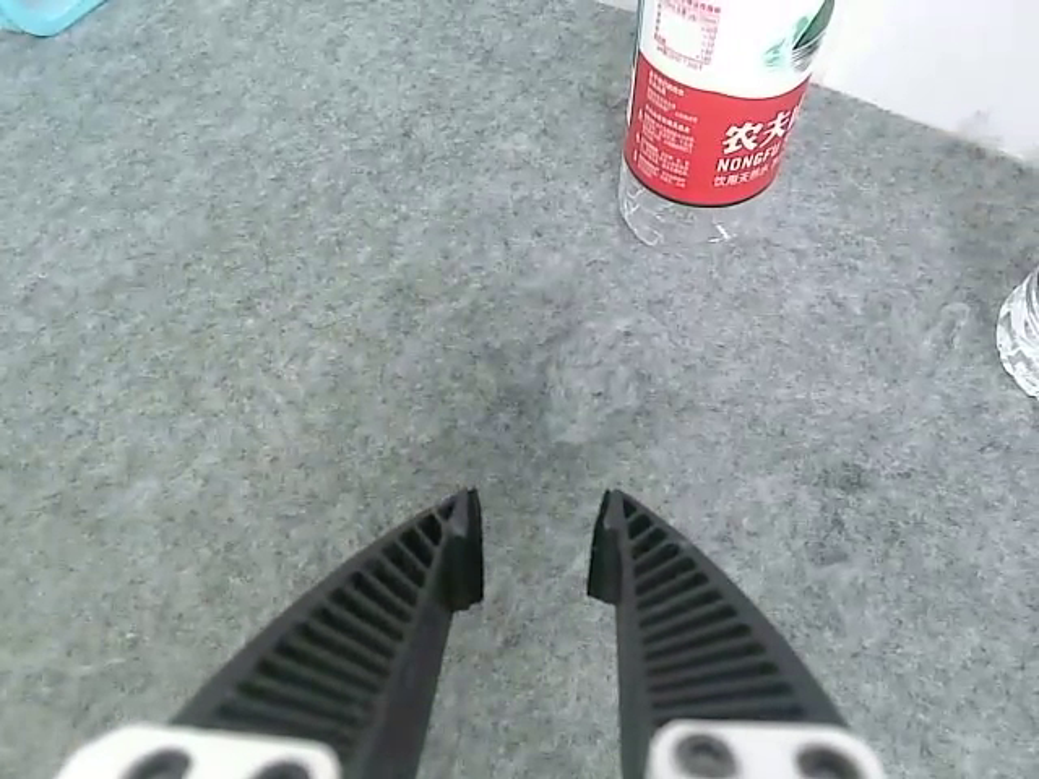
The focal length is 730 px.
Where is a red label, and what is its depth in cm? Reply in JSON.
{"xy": [716, 133], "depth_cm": 24.8}
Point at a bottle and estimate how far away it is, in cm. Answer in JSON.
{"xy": [677, 216], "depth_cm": 28.7}
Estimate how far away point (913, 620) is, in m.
0.243
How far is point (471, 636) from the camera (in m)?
0.243
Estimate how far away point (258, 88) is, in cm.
36.9
